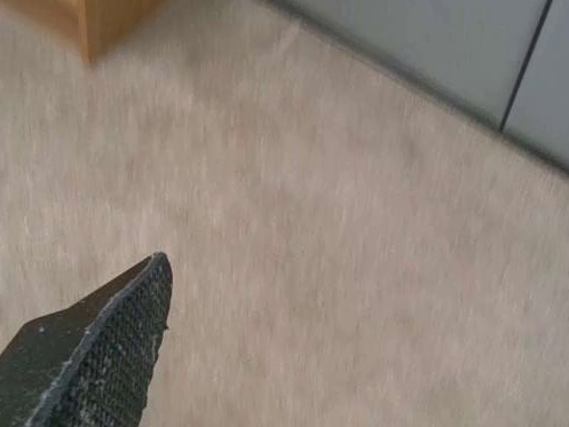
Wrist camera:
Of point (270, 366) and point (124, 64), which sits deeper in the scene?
Point (124, 64) sits farther back.
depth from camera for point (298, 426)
Roughly 533 mm.
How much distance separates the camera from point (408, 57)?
Roughly 904 mm.
